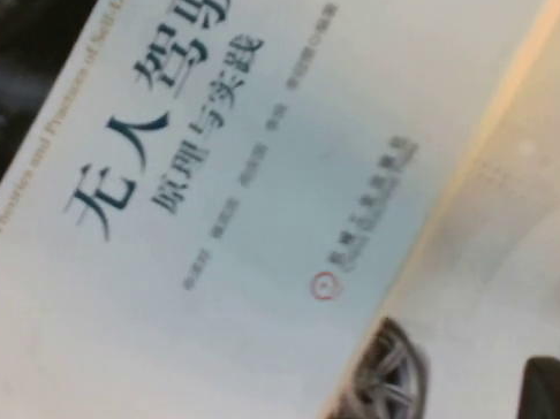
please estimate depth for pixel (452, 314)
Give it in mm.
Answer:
The depth is 162mm.
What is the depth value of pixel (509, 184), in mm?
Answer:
Its depth is about 163mm.
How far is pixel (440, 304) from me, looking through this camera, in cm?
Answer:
Its depth is about 16.3cm.
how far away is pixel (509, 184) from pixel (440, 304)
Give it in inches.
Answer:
Close to 1.3in.
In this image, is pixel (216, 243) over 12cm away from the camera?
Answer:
Yes
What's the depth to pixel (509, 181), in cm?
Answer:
The camera is 16.3cm from pixel (509, 181).
